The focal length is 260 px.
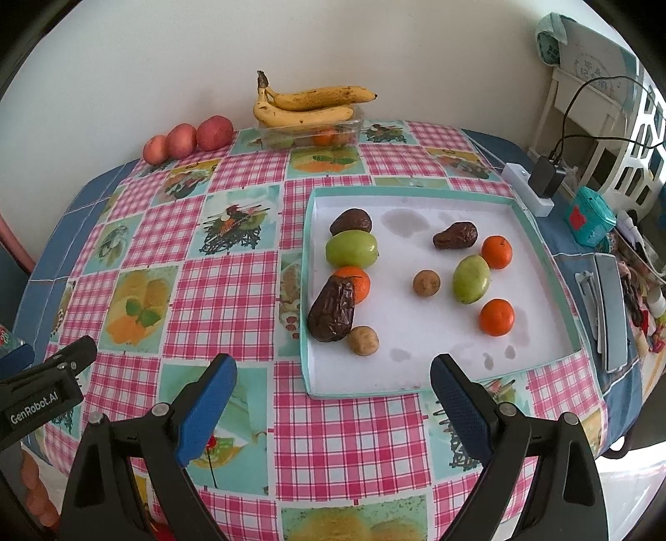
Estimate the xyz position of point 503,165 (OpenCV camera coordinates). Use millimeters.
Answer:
(341, -241, 382)

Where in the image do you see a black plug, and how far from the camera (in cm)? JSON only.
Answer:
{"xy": [537, 183], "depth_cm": 29.6}

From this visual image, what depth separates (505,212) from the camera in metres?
0.302

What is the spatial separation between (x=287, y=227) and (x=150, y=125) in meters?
0.524

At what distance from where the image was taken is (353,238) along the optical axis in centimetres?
23.9

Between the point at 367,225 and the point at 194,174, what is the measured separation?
335 mm

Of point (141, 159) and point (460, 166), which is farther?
point (141, 159)

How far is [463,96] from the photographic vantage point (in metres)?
0.410

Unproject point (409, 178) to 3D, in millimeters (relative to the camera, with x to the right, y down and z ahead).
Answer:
(114, -156, 337)

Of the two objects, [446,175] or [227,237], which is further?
[446,175]

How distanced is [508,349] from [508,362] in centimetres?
1.4

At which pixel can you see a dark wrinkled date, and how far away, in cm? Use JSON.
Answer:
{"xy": [331, 311], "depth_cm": 19.9}

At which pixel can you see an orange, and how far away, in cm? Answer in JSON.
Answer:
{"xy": [356, 281], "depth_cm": 22.0}

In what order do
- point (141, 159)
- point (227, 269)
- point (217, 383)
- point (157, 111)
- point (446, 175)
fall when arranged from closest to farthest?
1. point (217, 383)
2. point (227, 269)
3. point (446, 175)
4. point (157, 111)
5. point (141, 159)

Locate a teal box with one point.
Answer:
(589, 221)

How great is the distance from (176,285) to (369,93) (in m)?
0.427

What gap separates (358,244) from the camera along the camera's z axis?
23.7 centimetres

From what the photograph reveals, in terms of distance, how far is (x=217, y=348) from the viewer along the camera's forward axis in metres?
0.222

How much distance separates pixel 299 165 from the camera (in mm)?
362

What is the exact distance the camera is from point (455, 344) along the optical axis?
0.705 feet

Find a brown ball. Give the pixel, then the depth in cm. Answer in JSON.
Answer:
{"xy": [363, 340], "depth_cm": 20.1}

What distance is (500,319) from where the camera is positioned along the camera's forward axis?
0.196 m
